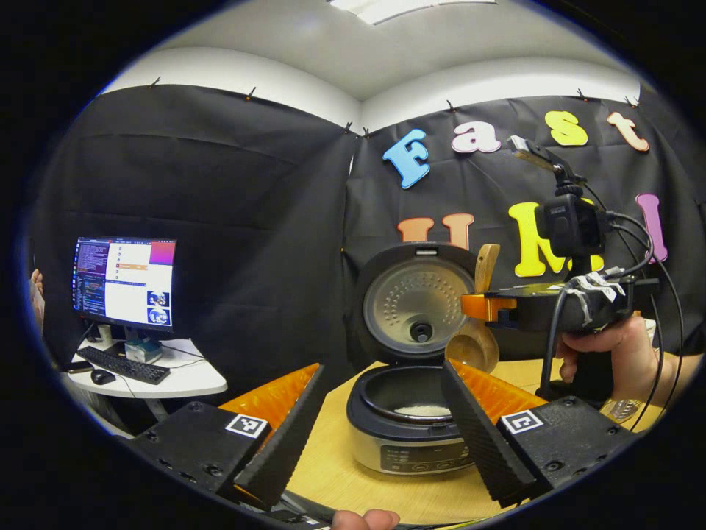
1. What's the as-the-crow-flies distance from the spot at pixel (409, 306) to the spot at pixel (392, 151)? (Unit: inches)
I get 38.2 in.
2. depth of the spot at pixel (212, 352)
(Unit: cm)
I'd estimate 73.5 cm.
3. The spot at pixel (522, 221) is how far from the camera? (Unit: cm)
It's 62.7 cm away.
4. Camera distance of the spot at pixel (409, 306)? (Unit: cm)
Maybe 36.9 cm.
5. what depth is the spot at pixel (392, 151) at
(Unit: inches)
Approximately 40.2 in.
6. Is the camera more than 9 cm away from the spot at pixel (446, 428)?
Yep
